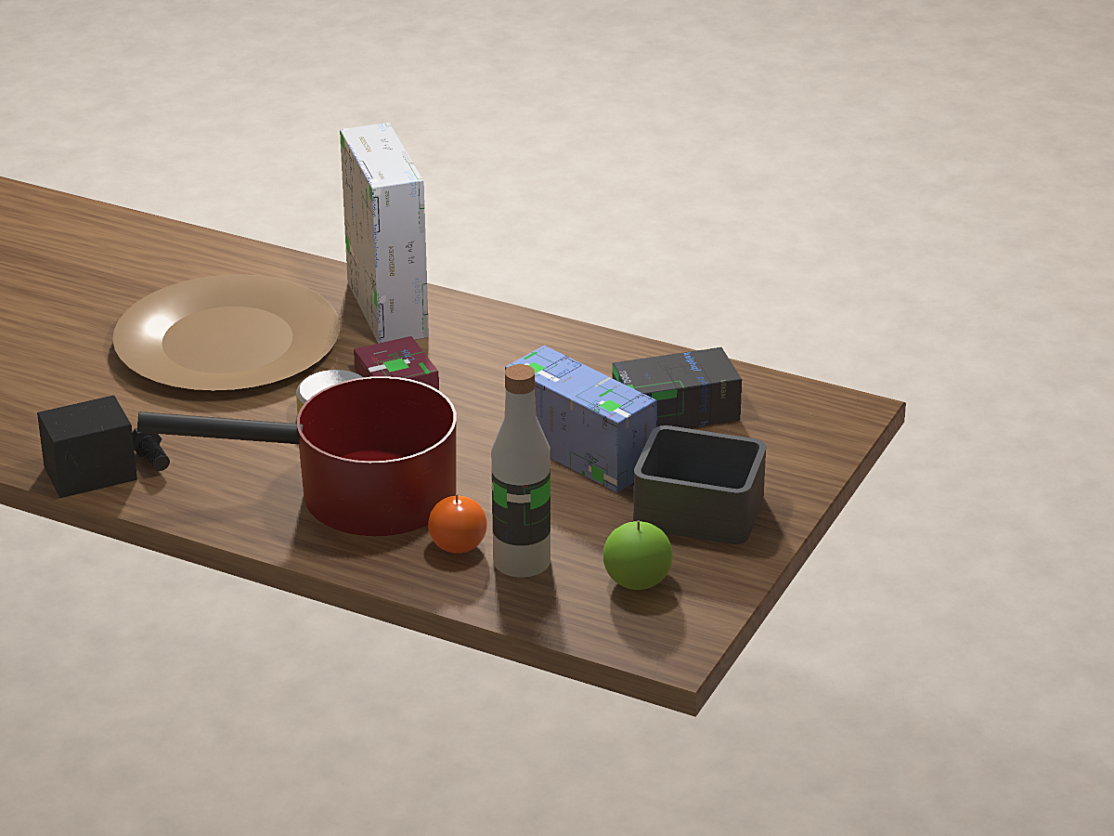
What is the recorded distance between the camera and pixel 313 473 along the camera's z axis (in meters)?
2.79

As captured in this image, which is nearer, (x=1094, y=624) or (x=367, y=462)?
(x=367, y=462)

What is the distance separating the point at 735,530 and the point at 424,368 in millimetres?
459

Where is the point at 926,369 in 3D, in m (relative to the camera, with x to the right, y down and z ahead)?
(0.605, -0.080, 4.340)

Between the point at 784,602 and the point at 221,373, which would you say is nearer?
the point at 221,373

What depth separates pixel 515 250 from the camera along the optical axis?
467.8 cm

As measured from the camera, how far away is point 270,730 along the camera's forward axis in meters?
3.56

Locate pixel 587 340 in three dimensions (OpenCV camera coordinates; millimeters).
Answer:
(36, -92, 3139)

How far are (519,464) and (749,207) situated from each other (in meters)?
2.22

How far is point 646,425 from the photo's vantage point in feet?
9.39

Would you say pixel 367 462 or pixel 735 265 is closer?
pixel 367 462

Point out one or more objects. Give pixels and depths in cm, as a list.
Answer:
- plate [226,332]: 314.9 cm
- bin [700,484]: 276.6 cm

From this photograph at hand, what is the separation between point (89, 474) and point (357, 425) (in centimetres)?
29.5

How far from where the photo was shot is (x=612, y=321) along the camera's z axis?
4.47 metres

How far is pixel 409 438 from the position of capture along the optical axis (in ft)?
9.59

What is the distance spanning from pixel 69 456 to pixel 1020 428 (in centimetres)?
184.3

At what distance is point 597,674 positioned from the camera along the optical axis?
262.4cm

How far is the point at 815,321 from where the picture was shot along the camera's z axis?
446.8 cm
